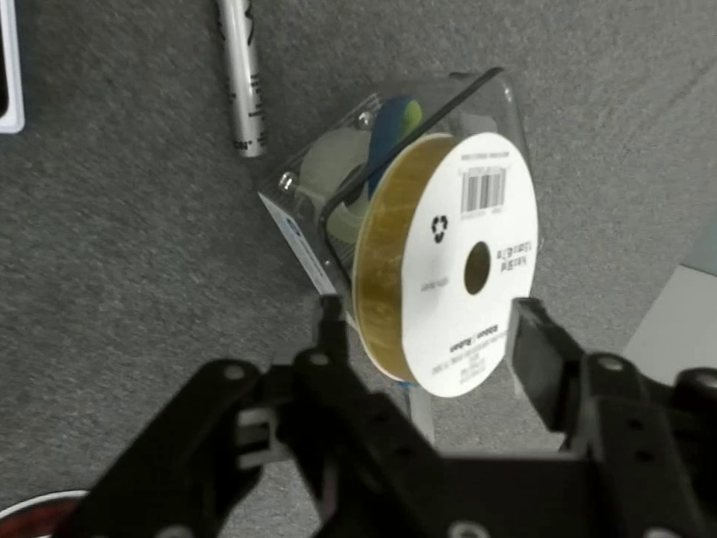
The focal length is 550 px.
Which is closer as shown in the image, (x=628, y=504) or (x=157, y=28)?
(x=628, y=504)

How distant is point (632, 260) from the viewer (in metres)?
0.50

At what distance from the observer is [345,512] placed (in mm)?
85

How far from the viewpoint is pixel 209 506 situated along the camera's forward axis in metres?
0.10

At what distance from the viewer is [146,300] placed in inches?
9.69

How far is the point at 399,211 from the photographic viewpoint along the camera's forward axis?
0.594ft

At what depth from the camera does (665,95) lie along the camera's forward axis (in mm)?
441

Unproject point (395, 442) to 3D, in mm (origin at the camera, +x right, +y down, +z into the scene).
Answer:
(6, 28, 90)

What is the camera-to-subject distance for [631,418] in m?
0.10

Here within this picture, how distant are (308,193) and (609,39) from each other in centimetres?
26.6

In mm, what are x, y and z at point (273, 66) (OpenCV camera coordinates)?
(-38, -90, 244)

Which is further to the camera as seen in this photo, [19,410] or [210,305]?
[210,305]

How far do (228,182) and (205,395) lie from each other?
161mm

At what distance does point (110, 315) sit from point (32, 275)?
0.04 m

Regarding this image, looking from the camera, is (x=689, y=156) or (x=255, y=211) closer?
(x=255, y=211)

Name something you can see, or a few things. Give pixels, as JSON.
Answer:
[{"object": "roll", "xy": [449, 247]}, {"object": "bowl", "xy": [411, 142]}]

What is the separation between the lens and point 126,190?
22.4cm

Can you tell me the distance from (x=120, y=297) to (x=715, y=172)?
545 mm
